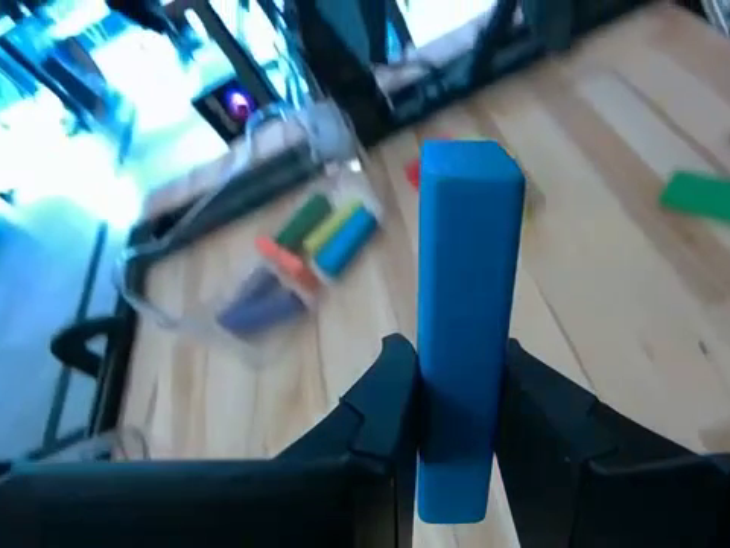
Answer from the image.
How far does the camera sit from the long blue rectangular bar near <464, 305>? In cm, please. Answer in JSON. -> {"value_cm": 7.7}
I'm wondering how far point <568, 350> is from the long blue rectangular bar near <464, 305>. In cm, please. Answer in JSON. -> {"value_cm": 30.8}
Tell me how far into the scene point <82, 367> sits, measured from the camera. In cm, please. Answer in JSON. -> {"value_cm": 63.2}
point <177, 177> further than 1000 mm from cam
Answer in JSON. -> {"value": false}
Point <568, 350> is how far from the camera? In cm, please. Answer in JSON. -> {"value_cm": 34.9}
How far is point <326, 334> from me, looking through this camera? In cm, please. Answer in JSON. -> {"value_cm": 47.1}
